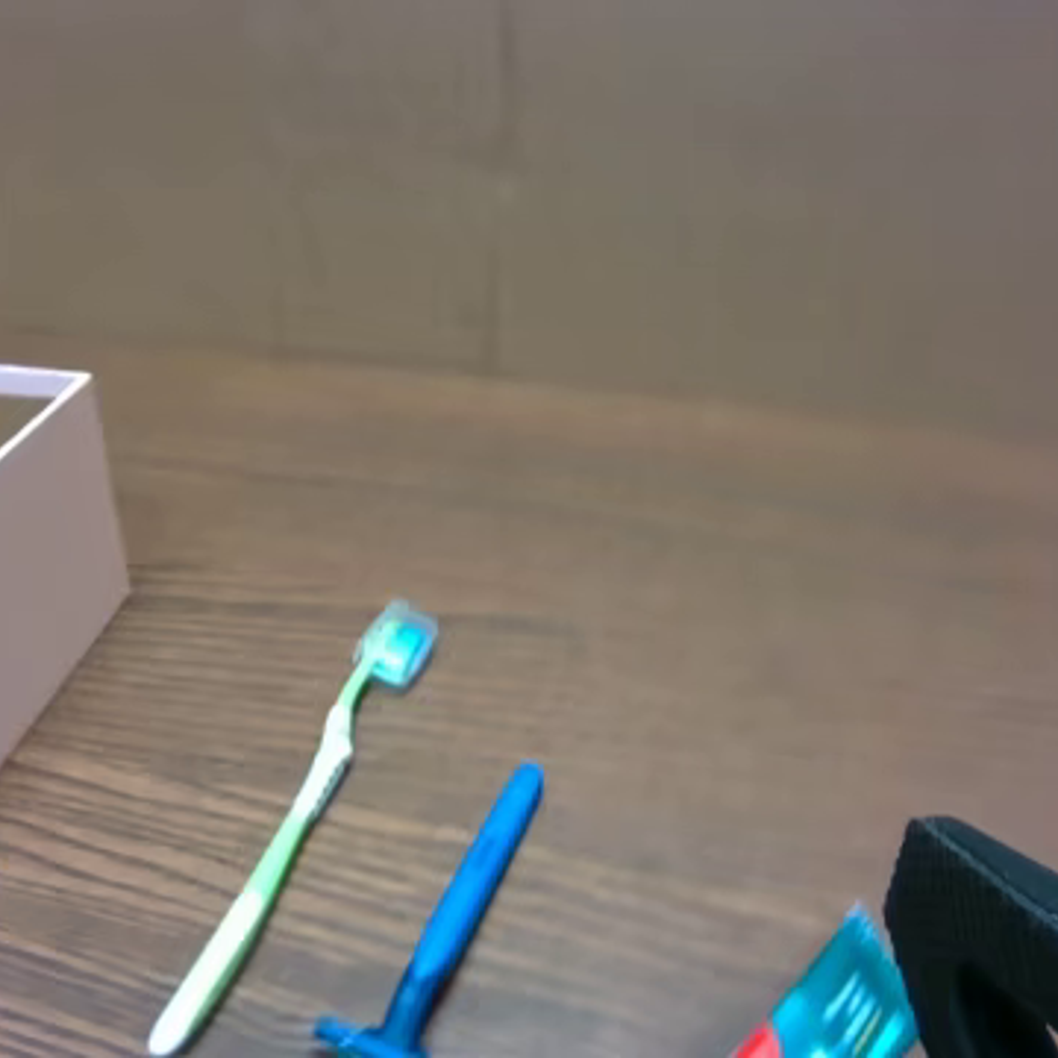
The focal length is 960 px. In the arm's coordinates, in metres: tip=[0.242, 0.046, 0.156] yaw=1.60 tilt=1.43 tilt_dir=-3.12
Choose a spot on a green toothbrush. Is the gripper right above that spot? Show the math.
Green toothbrush: pixel (404, 633)
Spot straight below the gripper: below the picture
Offset right in the picture ≈ -0.008 m
Offset up in the picture ≈ 0.238 m
Picture right, in the arm's axes = (cos(yaw), sin(yaw)) = (cos(1.60), sin(1.60)) = (-0.029, 1.000)
Picture up, in the arm's axes = (-sin(yaw), cos(yaw)) = (-1.000, -0.029)
Move = offset right · picture right + offset up · picture up = -0.008 · (-0.029, 1.000) + 0.238 · (-1.000, -0.029) = (-0.238, -0.015) m
New position = tip + move = (0.242, 0.046) + (-0.238, -0.015) = (0.004, 0.031) m
Distance to move = √((-0.238)² + (-0.015)²) = 0.238 m
Lined up (within 0.02 m)? 0.238 ≥ 0.02, so no
